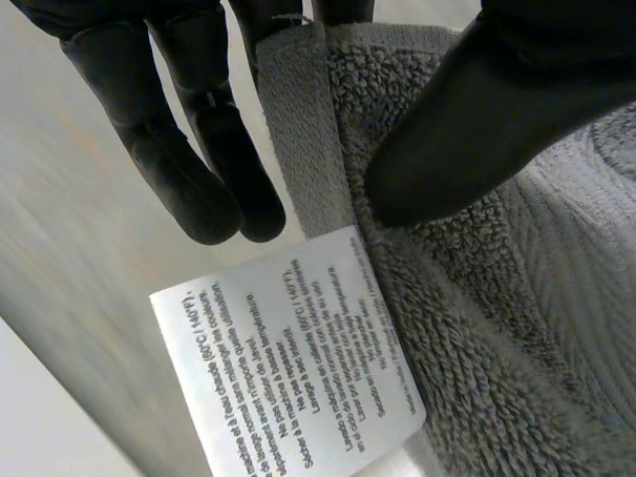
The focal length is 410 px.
**From this vantage point, how far off is the point at (54, 157) (mm)?**
About 514 millimetres

**The point at (79, 98) — depth (mm)?**
About 512 millimetres

**What is the Euclidean distance between the point at (54, 157) and the point at (103, 350) (mm)?**
About 250 millimetres

**So how far is the point at (91, 426) from the point at (79, 98) (mm)?**
About 407 millimetres

**How far is the point at (103, 350) from where the picture was taken (mm)?**
About 529 millimetres

**closer one? the point at (14, 436) / the point at (160, 441)**
The point at (14, 436)

**Compute the depth of the point at (42, 142) in camera coordinates. Measure in mm.**
About 511 millimetres

